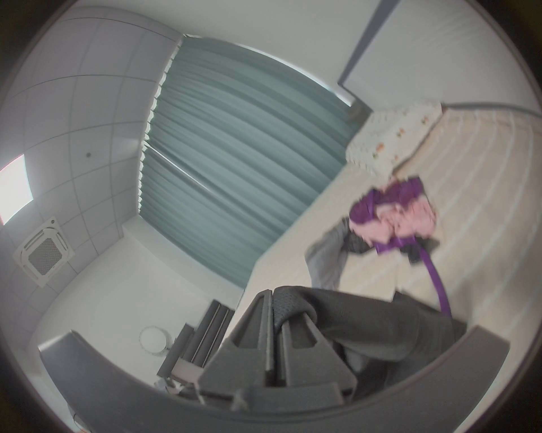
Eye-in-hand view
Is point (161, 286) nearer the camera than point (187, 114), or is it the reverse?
point (187, 114)
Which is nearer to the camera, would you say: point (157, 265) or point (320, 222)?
point (320, 222)
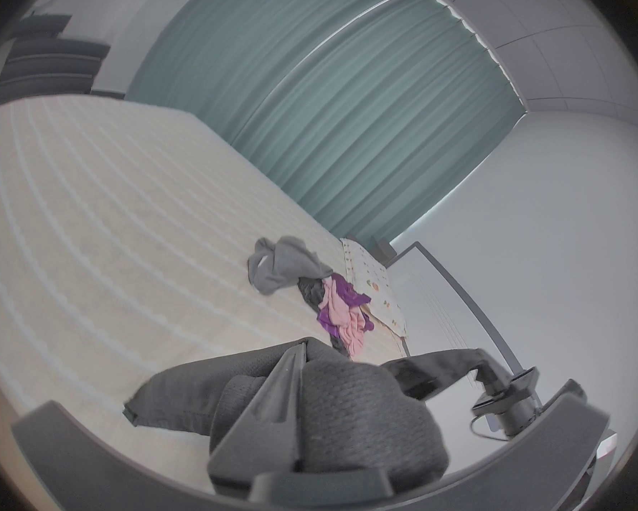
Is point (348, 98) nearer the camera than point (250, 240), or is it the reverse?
point (250, 240)
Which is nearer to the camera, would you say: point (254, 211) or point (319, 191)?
point (254, 211)
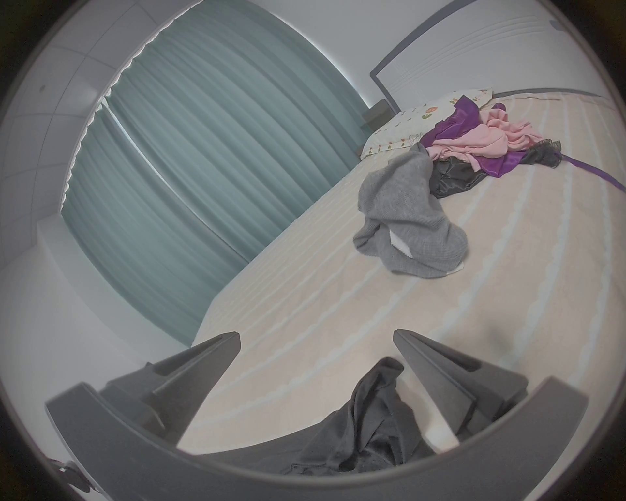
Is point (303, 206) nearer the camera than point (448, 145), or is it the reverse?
point (448, 145)
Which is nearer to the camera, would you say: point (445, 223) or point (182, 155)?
point (445, 223)
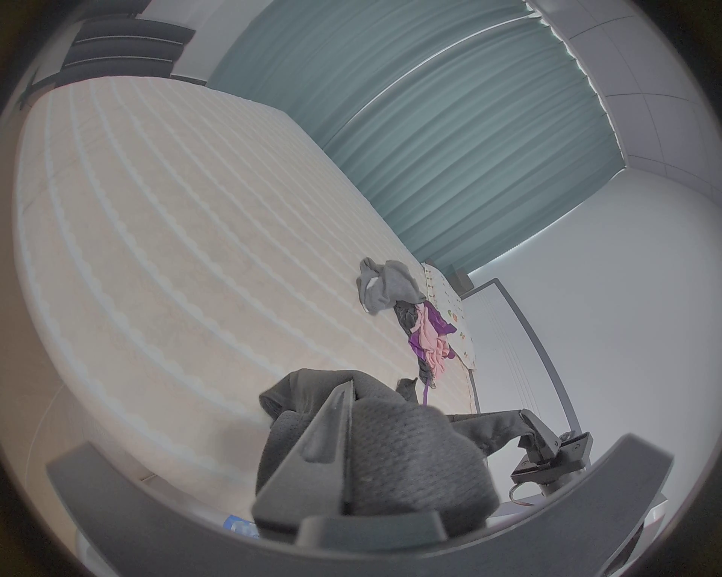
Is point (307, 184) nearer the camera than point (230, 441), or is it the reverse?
point (230, 441)
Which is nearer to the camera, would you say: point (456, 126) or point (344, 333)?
point (344, 333)
